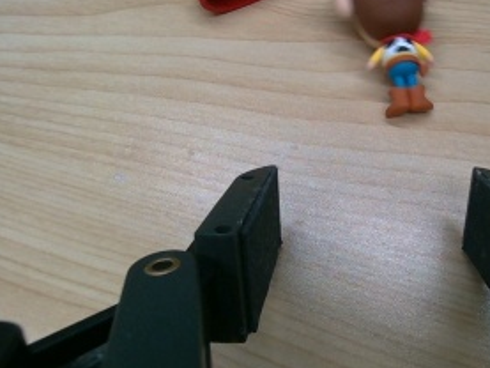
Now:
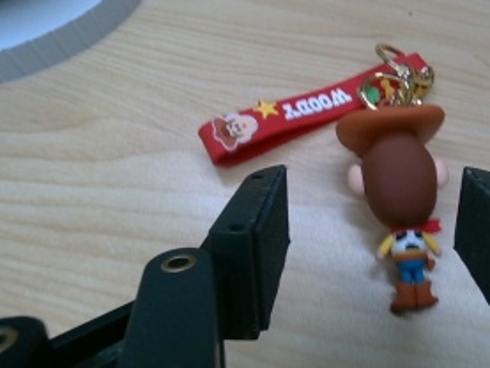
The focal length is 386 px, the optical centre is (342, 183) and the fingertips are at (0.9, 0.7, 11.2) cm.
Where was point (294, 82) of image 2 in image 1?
out of view
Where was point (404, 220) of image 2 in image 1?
[392, 26]
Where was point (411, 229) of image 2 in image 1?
[401, 36]
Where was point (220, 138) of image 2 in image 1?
out of view
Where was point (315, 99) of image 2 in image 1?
out of view
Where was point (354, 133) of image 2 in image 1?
out of view
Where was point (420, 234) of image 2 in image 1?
[410, 40]
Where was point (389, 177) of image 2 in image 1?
out of view
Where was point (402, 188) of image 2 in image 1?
out of view
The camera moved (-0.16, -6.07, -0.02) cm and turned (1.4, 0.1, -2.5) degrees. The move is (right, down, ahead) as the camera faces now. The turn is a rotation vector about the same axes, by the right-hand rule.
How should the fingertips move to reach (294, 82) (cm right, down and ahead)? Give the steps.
Match in image 1: out of view, so can't triangulate
Estimated depth ≈ 18.5 cm
Right of the camera = (x - centre x) × depth / focal length = (294 - 342) × 18.5 / 386 = -2.3 cm
Down from the camera = (y - centre y) × depth / focal length = (82 - 183) × 18.5 / 386 = -4.8 cm
From the fingertips = (right, down, depth) - fingertips = (-2.3, -4.8, 18.5) - (0.9, 0.7, 11.2) = (-3.2, -5.5, 7.3) cm
Between the fingers? no
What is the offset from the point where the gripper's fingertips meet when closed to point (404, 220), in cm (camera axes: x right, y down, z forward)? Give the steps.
Match in image 1: (392, 26)
Lens distortion: small
Without the rotation = (392, 26) rotated by (-1.4, -0.1, 2.5) degrees = (397, 39)
Disparity in y = 39 - 220 = -181 px
Pixels from centre = 39 - 183 = -144 px
Depth = (focal length × move down - pixels from centre × move ahead) / disparity = (386 × (-6.07) - (-144) × (-0.02)) / (-181) = (-2343.02 - 2.88) / (-181) = -2345.9 / (-181) = 13.0 cm
Right of the camera = (x - centre x) × depth / focal length = (404 - 342) × 13.0 / 386 = 2.1 cm
Down from the camera = (y - centre y) × depth / focal length = (220 - 183) × 13.0 / 386 = 1.2 cm
From the fingertips = (right, down, depth) - fingertips = (2.1, 1.2, 13.0) - (0.9, 0.7, 11.2) = (1.2, 0.5, 1.8) cm
Between the fingers? maybe
